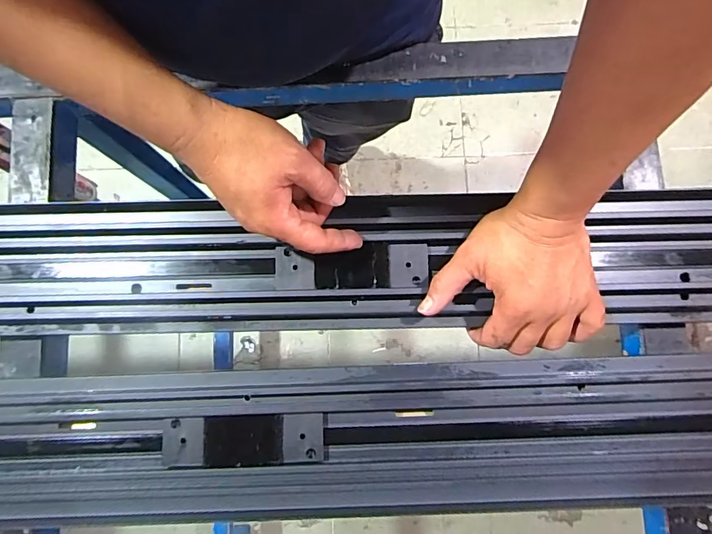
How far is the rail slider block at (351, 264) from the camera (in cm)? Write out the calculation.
Edges: (274, 266), (428, 264)
True size: about 14.0 cm
Size in pixels = sqrt((428 - 274)^2 + (266 - 264)^2) = 154 px
Focal length: about 460 px
Depth = focal length * true size / size in pixels = 460 * 14.0 / 154 = 41.8 cm
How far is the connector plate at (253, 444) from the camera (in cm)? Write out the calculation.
Edges: (161, 443), (323, 438)
True size: about 14.2 cm
Size in pixels = sqrt((323 - 161)^2 + (443 - 438)^2) = 162 px
Depth = focal length * true size / size in pixels = 460 * 14.2 / 162 = 40.3 cm
